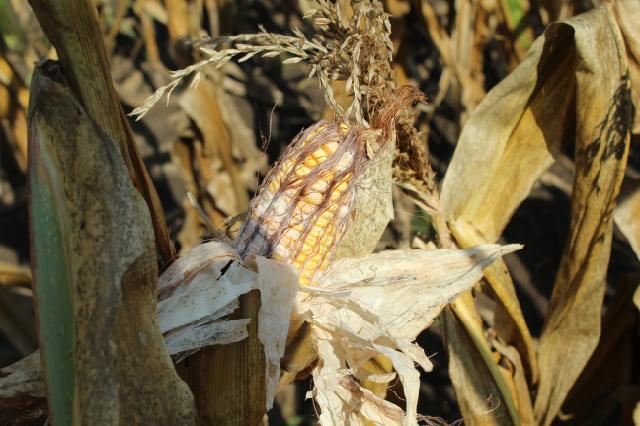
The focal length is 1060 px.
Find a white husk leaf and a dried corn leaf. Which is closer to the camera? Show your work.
White husk leaf: at (274, 315), depth ≈ 54.5 cm
Dried corn leaf: at (586, 208), depth ≈ 75.9 cm
Compare the depths: 54.5 < 75.9
Closer: white husk leaf
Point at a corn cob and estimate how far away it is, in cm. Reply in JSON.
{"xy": [314, 192], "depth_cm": 59.3}
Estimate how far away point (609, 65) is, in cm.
72.6
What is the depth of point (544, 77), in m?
0.767
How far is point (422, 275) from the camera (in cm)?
63.5
